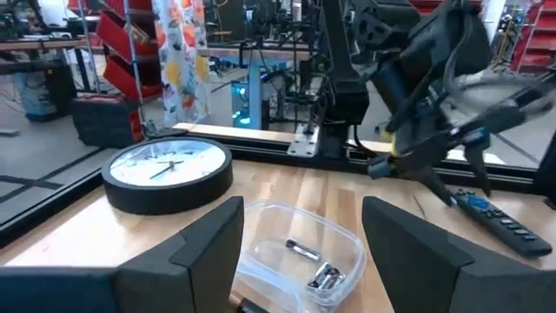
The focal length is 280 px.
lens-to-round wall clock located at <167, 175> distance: 43.6 cm
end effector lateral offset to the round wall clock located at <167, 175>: 18.6 cm left
